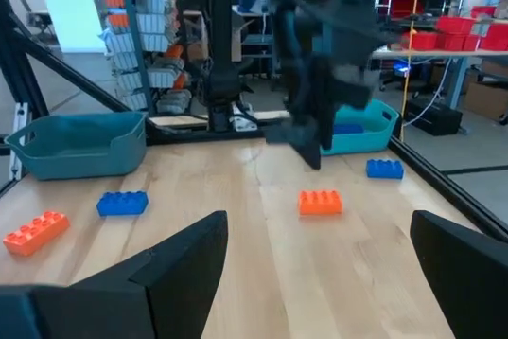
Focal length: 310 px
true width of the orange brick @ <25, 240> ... 3.4 centimetres
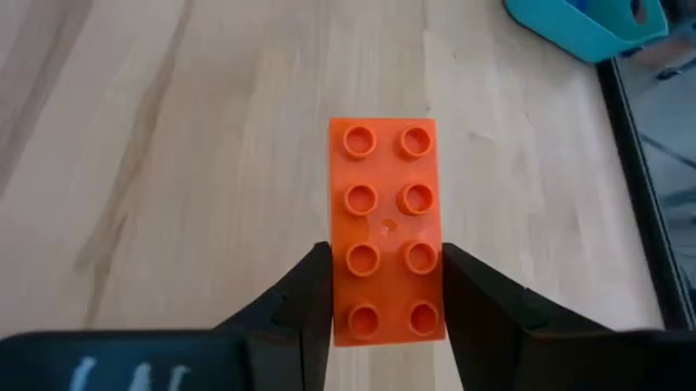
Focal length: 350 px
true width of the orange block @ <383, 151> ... 3.0 centimetres
